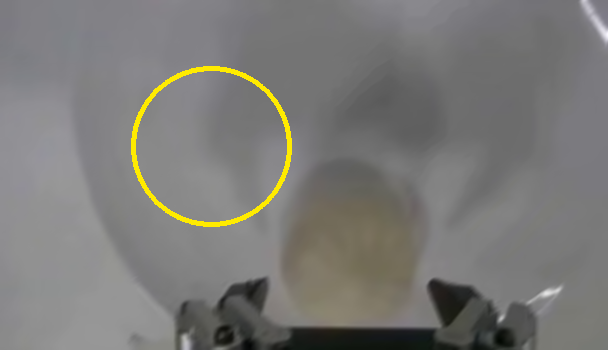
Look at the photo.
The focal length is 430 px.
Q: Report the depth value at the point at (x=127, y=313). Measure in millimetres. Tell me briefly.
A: The point at (x=127, y=313) sits about 262 mm away.
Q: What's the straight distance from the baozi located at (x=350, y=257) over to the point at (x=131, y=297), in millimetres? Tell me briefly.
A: Best guess: 135 mm.
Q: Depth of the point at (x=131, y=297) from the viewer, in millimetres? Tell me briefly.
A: It's roughly 261 mm from the lens.
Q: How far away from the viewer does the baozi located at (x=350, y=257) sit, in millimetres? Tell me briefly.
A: The camera is 259 mm from the baozi located at (x=350, y=257).
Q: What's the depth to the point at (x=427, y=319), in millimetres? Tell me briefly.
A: Roughly 267 mm.
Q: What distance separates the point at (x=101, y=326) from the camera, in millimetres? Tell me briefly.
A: Around 263 mm.
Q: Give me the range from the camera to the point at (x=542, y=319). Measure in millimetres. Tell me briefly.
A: Maybe 269 mm.
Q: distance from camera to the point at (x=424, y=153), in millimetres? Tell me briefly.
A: About 253 mm.
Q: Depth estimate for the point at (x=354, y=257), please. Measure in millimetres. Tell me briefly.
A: Its depth is about 259 mm.
